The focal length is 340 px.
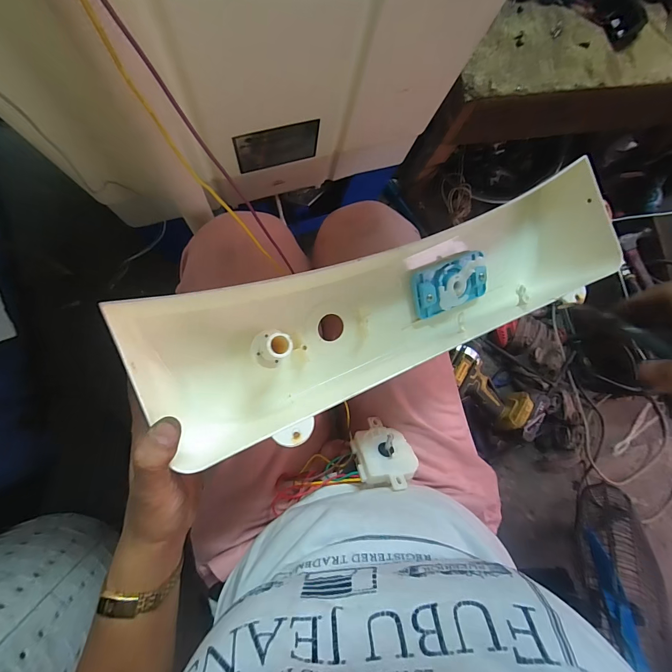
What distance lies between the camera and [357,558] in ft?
0.859

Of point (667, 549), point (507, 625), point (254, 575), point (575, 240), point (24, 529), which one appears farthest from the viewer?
point (667, 549)

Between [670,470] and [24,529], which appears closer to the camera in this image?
[24,529]

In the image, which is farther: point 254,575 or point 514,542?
point 514,542

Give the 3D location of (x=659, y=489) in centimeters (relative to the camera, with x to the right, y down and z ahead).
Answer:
(78.6, 37.3, 82.5)

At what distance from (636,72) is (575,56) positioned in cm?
9.7

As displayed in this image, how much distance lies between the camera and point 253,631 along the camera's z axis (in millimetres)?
191

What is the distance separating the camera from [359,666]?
17.3cm

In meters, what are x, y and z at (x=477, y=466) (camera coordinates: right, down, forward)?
(0.172, 0.158, 0.412)

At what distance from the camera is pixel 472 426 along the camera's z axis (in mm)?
754

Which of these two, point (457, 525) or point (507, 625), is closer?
point (507, 625)

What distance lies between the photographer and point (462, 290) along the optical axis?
0.357 m

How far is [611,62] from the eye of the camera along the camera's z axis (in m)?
0.491

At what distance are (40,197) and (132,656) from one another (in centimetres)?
76.6

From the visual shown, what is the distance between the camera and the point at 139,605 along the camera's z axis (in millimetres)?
236

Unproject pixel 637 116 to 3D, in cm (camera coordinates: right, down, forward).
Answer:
(50.6, -36.8, 56.9)

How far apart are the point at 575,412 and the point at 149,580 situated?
2.653ft

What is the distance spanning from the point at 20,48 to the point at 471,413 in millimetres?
809

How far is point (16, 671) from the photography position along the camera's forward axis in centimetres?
34.7

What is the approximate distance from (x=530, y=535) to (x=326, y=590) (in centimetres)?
73.4

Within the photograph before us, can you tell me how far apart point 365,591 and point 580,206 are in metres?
0.408

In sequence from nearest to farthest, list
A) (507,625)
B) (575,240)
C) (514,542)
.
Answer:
1. (507,625)
2. (575,240)
3. (514,542)

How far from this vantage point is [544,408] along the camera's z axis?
2.265ft
